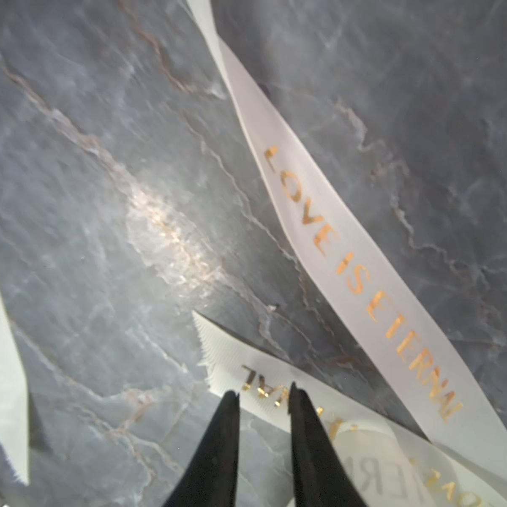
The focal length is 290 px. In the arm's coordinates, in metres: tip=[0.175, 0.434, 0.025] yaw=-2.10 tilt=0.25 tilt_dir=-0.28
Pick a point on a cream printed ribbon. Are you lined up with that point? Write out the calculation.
Cream printed ribbon: at (413, 354)
Spot straight below the gripper: (262, 377)
Offset right in the image ≈ 0.053 m
Offset up in the image ≈ 0.012 m
Image right, in the arm's axes = (cos(yaw), sin(yaw)) = (cos(-2.10), sin(-2.10)) = (-0.505, -0.863)
Image up, in the arm's axes = (-sin(yaw), cos(yaw)) = (0.863, -0.505)
Move = offset right × image right + offset up × image up = 0.053 × (-0.505, -0.863) + 0.012 × (0.863, -0.505) = (-0.016, -0.052) m
Target = tip + move = (0.175, 0.434) + (-0.016, -0.052) = (0.159, 0.382) m
Distance to move = √((-0.016)² + (-0.052)²) = 0.054 m
Lined up (within 0.02 m)? 0.054 ≥ 0.02, so no
